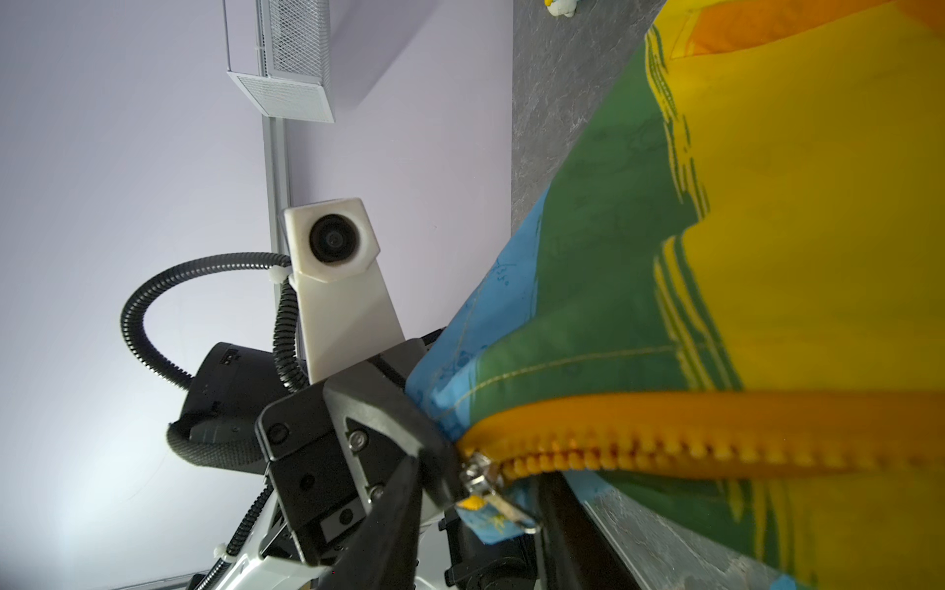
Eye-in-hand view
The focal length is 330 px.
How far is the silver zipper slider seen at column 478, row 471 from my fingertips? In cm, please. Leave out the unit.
1.4
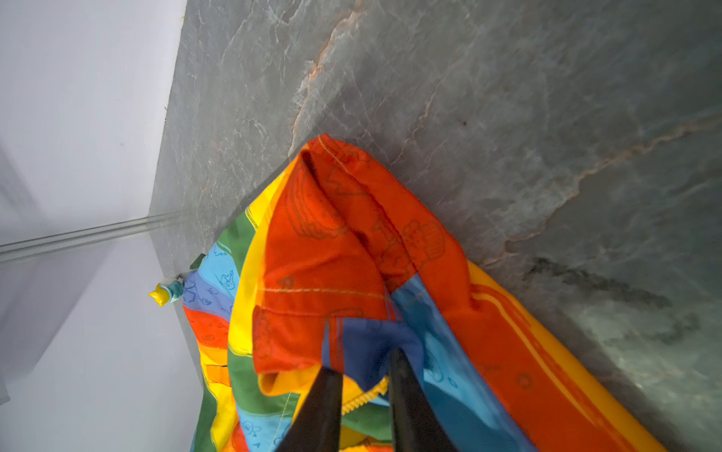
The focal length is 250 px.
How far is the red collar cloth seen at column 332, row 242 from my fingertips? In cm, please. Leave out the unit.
4.4
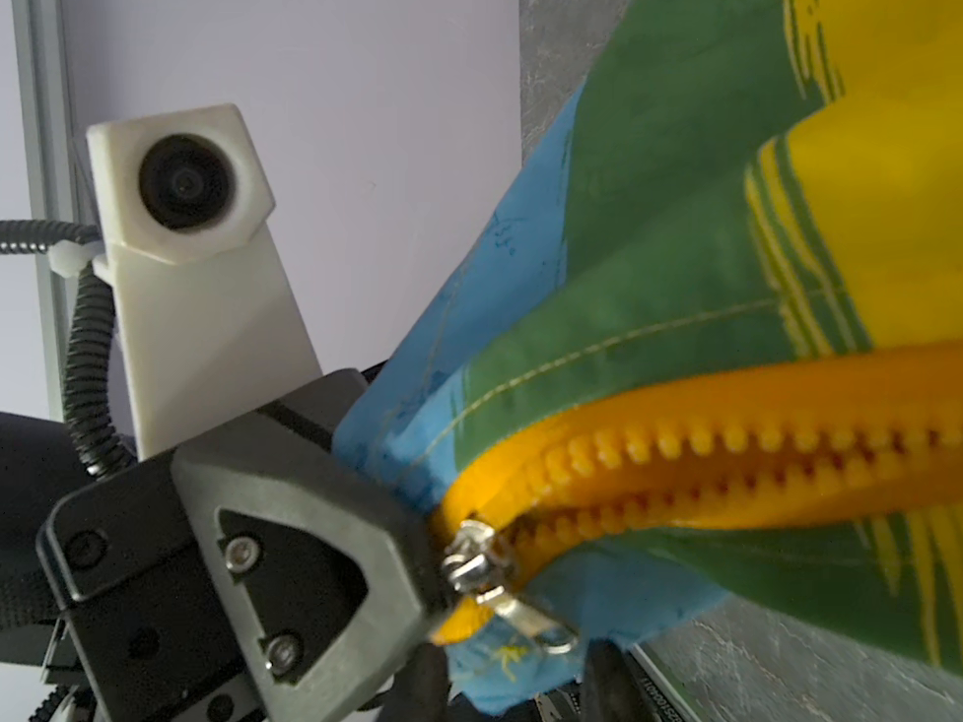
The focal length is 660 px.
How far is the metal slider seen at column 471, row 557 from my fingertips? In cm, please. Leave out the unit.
1.7
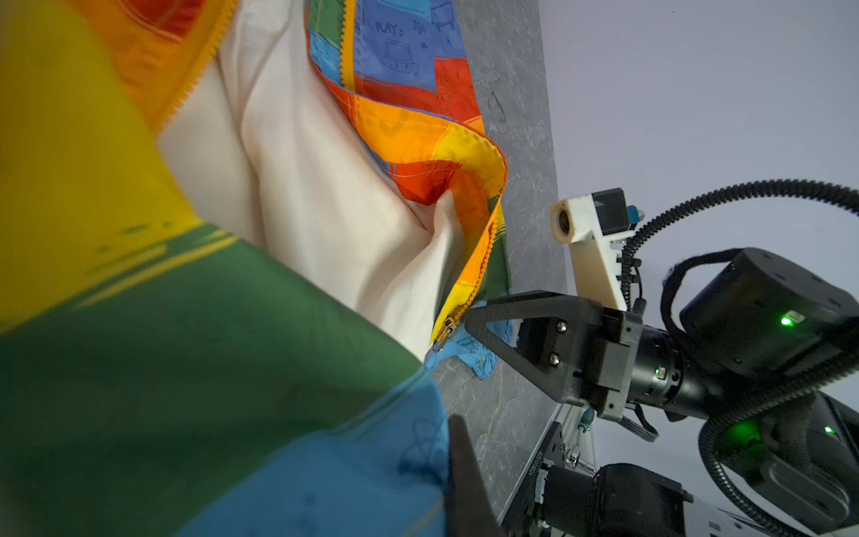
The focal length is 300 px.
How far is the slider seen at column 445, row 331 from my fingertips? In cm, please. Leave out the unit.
10.9
